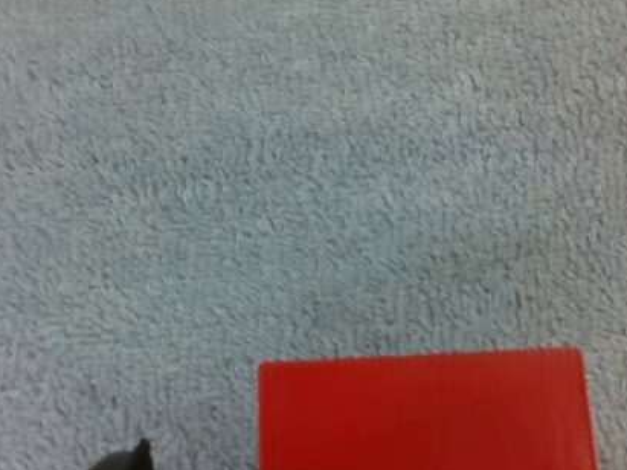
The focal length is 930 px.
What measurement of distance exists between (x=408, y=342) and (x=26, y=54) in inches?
4.30

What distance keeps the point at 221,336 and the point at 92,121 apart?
58mm

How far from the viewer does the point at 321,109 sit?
0.209 m

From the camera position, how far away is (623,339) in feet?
0.614

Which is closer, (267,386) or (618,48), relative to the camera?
(267,386)

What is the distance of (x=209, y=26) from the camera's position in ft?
0.715

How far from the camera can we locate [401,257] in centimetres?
19.6

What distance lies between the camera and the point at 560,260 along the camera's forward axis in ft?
0.636

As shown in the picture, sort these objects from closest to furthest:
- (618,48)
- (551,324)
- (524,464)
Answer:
1. (524,464)
2. (551,324)
3. (618,48)

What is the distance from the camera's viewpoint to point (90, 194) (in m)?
0.205

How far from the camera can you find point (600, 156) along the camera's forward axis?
20.1 cm

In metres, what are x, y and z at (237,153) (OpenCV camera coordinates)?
(-0.017, -0.018, 0.207)

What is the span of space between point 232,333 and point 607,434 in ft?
0.256

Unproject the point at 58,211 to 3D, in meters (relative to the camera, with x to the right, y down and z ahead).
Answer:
(-0.055, -0.005, 0.204)

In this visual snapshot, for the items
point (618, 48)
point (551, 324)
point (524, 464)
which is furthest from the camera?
point (618, 48)

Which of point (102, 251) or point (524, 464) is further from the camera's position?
point (102, 251)

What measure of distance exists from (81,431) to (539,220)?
0.340ft

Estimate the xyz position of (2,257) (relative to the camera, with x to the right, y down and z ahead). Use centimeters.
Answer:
(-6.5, 0.5, 20.1)

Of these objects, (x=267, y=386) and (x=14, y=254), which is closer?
(x=267, y=386)

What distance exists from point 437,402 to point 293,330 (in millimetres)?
85

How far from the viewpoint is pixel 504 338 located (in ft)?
0.620

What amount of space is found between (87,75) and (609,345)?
0.423ft

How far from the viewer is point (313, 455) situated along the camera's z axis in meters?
0.108
